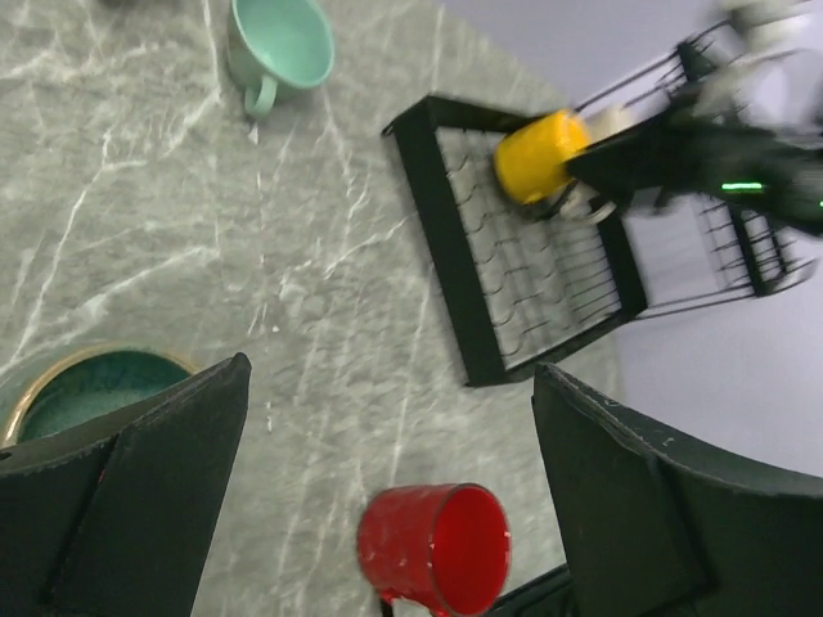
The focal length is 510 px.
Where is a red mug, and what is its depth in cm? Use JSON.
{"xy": [446, 532], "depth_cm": 40.7}
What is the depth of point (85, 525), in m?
0.076
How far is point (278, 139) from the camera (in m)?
0.427
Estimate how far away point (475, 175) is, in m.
0.614
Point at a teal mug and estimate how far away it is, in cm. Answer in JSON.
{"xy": [280, 41], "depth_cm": 42.2}
